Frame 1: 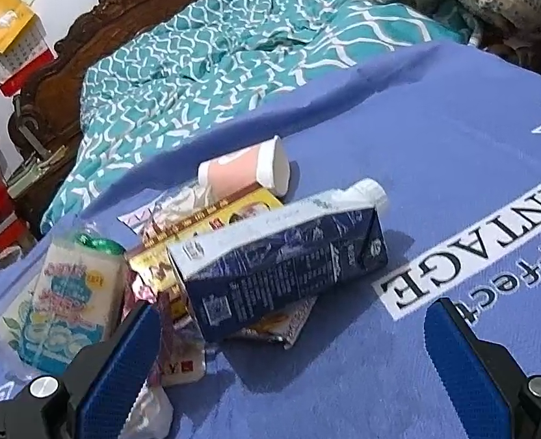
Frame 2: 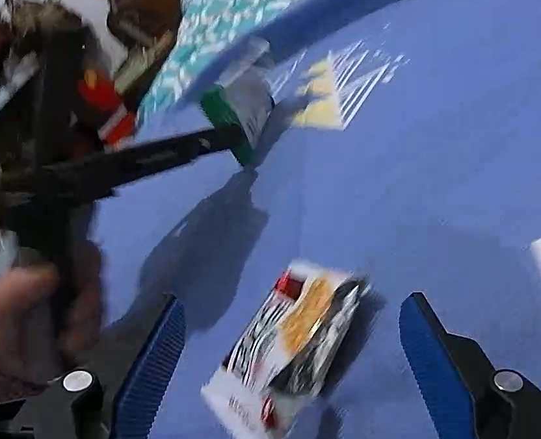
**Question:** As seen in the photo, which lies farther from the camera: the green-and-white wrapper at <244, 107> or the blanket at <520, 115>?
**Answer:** The green-and-white wrapper

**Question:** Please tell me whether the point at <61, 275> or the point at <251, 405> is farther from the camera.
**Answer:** The point at <61, 275>

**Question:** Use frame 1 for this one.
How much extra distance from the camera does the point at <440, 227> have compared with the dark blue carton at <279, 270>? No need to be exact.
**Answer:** 43 millimetres

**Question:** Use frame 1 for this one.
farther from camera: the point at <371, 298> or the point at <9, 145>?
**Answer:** The point at <9, 145>

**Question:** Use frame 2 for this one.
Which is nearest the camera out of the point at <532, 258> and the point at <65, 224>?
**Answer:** The point at <532, 258>

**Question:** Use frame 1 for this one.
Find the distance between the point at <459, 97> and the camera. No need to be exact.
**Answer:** 385 millimetres

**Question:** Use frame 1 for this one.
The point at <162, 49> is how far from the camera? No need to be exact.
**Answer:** 1795 millimetres

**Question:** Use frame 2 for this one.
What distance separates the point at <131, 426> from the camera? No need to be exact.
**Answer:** 73 millimetres

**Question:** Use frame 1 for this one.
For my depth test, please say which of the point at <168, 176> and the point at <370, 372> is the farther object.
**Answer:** The point at <168, 176>

